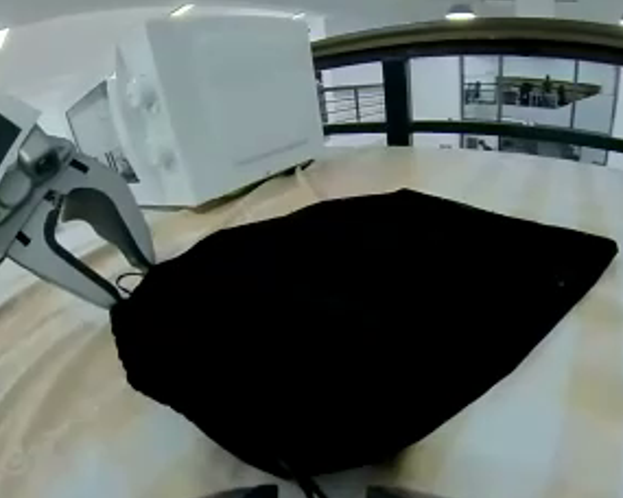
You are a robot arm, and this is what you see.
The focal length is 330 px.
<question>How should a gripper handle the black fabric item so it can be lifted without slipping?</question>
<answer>Pinch a gathered fold or edge of the soft fabric firmly, then lift slowly.</answer>
<question>What's the camera's distance to the spot at (348, 97) (metres)? Answer in JSON.</question>
<answer>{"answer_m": 5.654}</answer>
<question>Which one is more in the foreground, the bag at pixel (359, 322) or the spot at (313, 103)? Answer in JSON.</question>
<answer>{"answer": "bag at pixel (359, 322)"}</answer>
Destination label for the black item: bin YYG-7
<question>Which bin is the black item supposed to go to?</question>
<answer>Bin YYG-7</answer>
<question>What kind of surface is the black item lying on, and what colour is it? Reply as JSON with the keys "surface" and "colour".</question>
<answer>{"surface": "tabletop", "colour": "light beige"}</answer>
<question>What's the range from the camera to the spot at (523, 468) (metres)? Answer in JSON.</question>
<answer>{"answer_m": 0.090}</answer>
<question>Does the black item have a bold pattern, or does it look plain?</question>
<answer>It looks plain, a solid deep black with no bold pattern.</answer>
